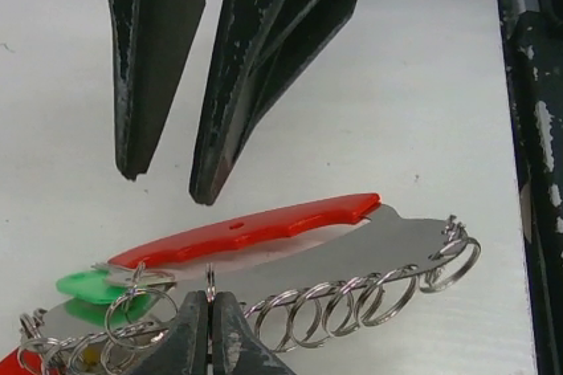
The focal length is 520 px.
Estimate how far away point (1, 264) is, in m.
0.241
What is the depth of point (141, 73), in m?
0.130
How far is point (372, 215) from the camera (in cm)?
21.2
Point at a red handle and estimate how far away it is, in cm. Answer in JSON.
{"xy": [233, 235], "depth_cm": 21.0}
